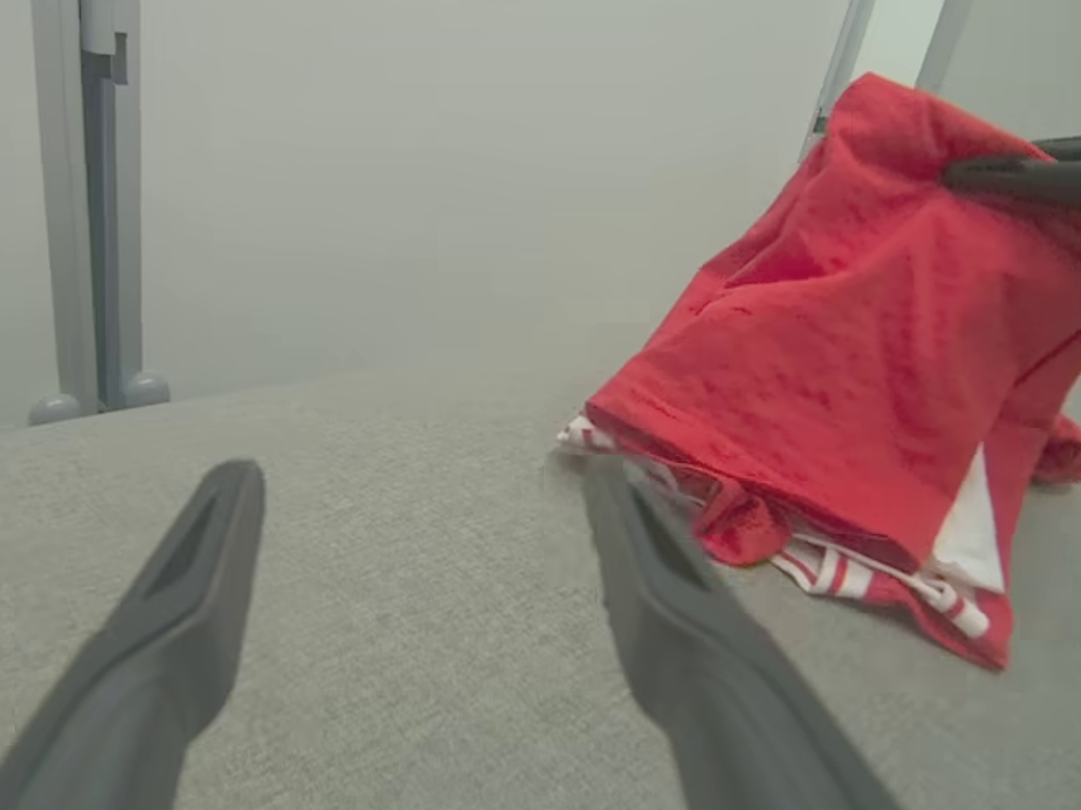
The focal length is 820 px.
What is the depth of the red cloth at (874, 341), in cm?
33.9
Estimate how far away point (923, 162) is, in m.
0.347
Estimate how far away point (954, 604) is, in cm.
28.0
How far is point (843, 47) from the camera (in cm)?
107.1
